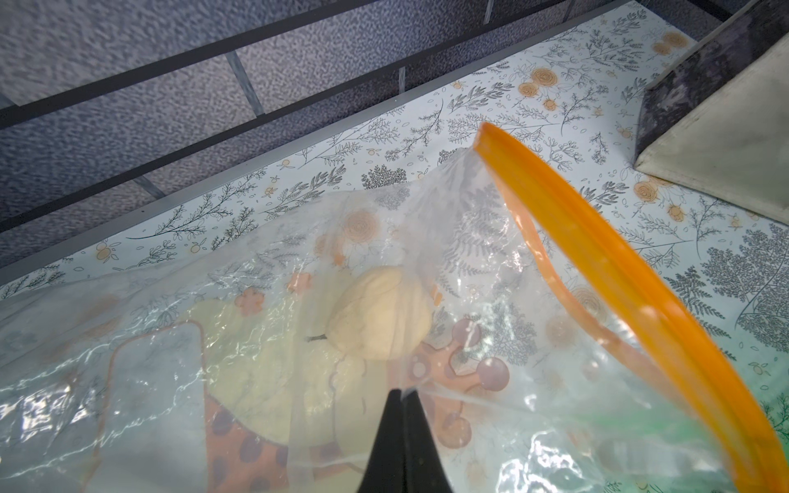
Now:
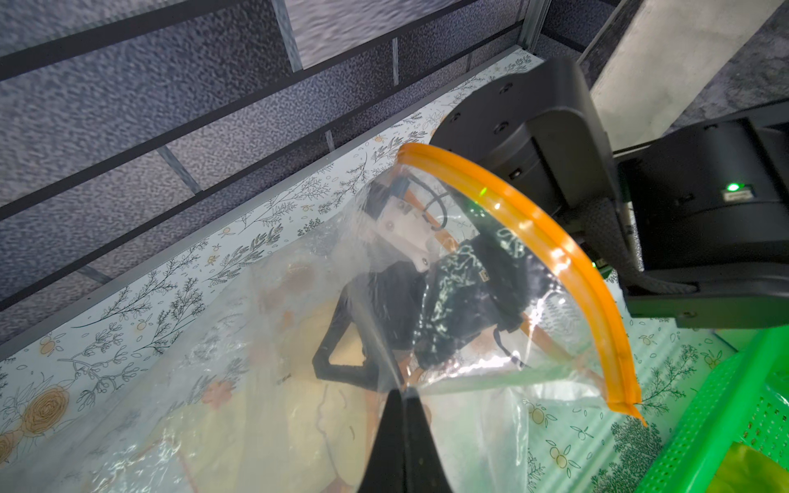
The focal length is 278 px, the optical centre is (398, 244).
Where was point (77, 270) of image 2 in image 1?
[133, 179]
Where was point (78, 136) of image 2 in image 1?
[146, 20]
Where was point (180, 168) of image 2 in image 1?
[246, 82]
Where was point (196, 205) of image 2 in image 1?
[256, 129]
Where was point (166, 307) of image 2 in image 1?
[221, 234]
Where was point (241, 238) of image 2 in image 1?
[300, 173]
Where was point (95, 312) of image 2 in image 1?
[149, 226]
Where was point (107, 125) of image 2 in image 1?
[178, 13]
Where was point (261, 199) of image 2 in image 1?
[324, 134]
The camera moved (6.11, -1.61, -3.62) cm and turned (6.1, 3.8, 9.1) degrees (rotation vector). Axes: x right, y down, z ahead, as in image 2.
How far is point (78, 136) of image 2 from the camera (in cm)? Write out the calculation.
Match in image 1: (146, 20)
Lens distortion: small, but non-square pixels can throw off triangulation
Estimated depth ≈ 26.5 cm
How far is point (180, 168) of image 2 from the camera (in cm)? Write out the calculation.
Match in image 1: (246, 82)
Lens distortion: small, but non-square pixels can throw off triangulation
Estimated depth ≈ 34.3 cm
